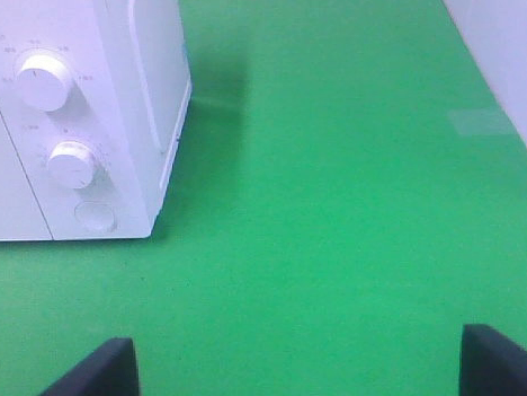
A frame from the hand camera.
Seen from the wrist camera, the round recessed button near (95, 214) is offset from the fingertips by 170 millimetres to the left.
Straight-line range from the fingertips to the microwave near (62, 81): 357 millimetres.
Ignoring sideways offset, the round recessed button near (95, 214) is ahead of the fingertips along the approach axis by 381 millimetres.
